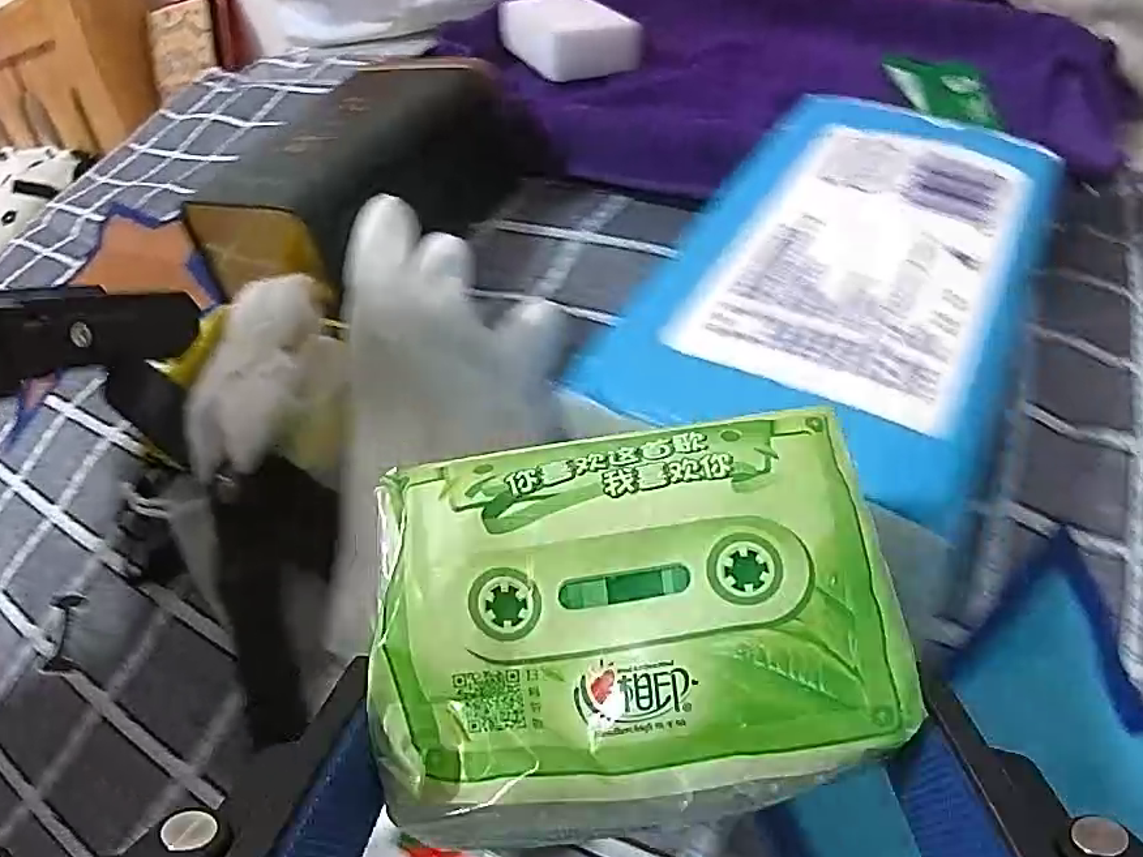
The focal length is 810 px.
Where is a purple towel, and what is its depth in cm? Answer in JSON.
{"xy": [733, 48], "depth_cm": 40.7}
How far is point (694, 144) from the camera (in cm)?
28.8
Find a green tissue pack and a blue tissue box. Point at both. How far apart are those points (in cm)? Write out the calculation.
Green tissue pack: pixel (625, 631), depth ≈ 10.2 cm
Blue tissue box: pixel (864, 260), depth ≈ 18.8 cm
Offset in the image plane ≈ 9.1 cm
Depth offset = 18.8 − 10.2 = 8.6 cm
Total distance = √(offset in the image plane² + depth offset²) = √(9.1² + 8.6²) = 12.5 cm
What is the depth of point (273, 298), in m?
0.24
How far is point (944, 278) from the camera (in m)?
0.18
